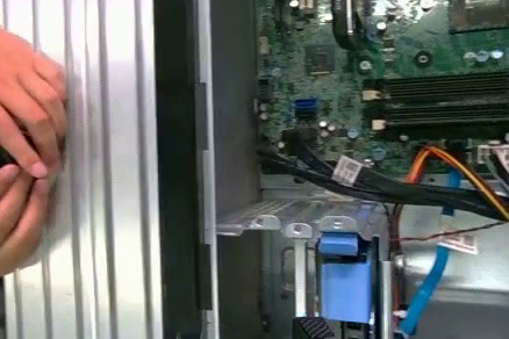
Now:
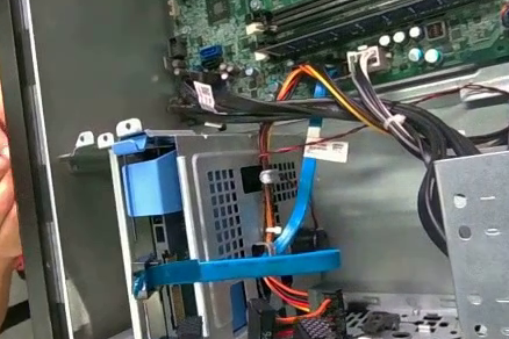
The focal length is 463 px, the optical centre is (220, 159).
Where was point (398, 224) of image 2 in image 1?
[474, 301]
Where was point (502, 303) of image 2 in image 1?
out of view
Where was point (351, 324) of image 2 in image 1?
out of view
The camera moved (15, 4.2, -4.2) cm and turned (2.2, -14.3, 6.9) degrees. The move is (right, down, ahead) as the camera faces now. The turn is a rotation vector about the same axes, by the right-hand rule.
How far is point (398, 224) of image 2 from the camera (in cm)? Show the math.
In image 1: (474, 301)
Lens distortion: small
With the camera's turn undone = (474, 301) rotated by (-2.2, 14.3, -6.9) degrees = (679, 306)
Disparity in x = 679 - 398 = 281 px
Pixels from centre = 679 - 220 = 459 px
Depth = (focal length * move right - pixels from centre * move ahead) / disparity = (463 * 15 - 459 * (-4.2)) / 281 = (6945 - (-1927.8)) / 281 = 8872.8 / 281 = 31.6 cm
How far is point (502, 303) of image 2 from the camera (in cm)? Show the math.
In image 1: out of view, so can't triangulate
Estimated depth ≈ 13.6 cm
